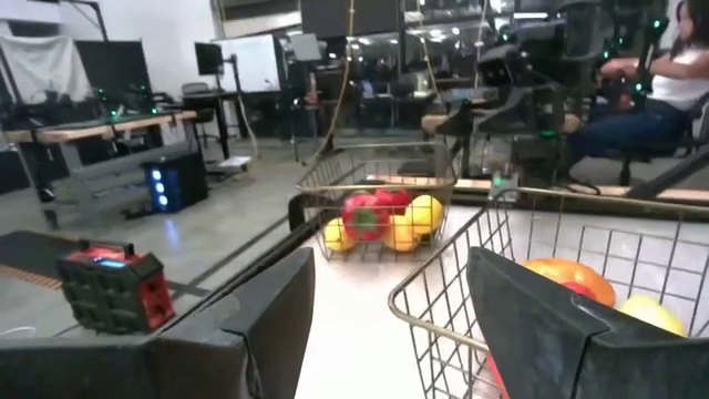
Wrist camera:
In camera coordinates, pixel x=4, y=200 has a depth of 3.68 metres.
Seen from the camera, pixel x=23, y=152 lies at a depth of 2.82 metres.
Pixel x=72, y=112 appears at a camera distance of 3.08 metres.
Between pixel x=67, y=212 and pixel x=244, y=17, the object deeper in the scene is pixel x=244, y=17.
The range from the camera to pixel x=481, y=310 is 0.10 metres.
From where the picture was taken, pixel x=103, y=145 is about 3.03 metres away.
